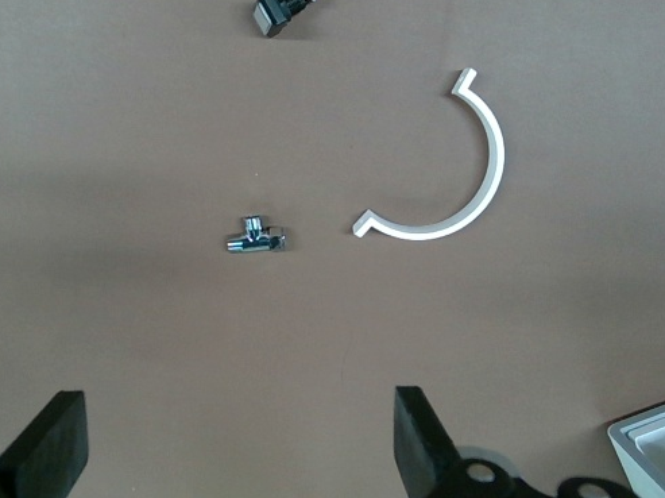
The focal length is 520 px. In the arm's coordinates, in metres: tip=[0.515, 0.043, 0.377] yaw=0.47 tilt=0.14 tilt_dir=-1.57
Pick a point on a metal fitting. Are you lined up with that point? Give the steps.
Metal fitting: pixel (258, 238)
Where the gripper would land: (288, 184)
Error right in the picture ≈ -0.031 m
Error up in the picture ≈ -0.053 m
Picture right, in the arm's axes = (cos(yaw), sin(yaw)) = (cos(0.47), sin(0.47)) = (0.892, 0.453)
Picture up, in the arm's axes = (-sin(yaw), cos(yaw)) = (-0.453, 0.892)
Move = error right · picture right + error up · picture up = -0.031 · (0.892, 0.453) + (-0.053) · (-0.453, 0.892) = (-0.004, -0.061) m
Target = tip + move = (0.515, 0.043) + (-0.004, -0.061) = (0.511, -0.018) m
Distance to move = √((-0.004)² + (-0.061)²) = 0.061 m
Lined up (within 0.02 m)? 0.061 ≥ 0.02, so no
